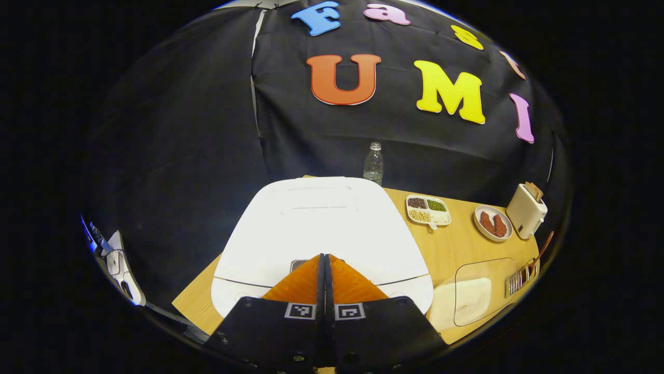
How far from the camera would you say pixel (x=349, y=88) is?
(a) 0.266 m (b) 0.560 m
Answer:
b
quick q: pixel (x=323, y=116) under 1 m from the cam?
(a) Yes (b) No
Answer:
a
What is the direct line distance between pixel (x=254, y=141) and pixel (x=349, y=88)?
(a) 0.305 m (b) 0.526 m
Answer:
b
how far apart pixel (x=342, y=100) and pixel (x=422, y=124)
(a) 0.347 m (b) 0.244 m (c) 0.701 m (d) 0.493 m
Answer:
a
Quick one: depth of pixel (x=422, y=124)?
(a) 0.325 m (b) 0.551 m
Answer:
b
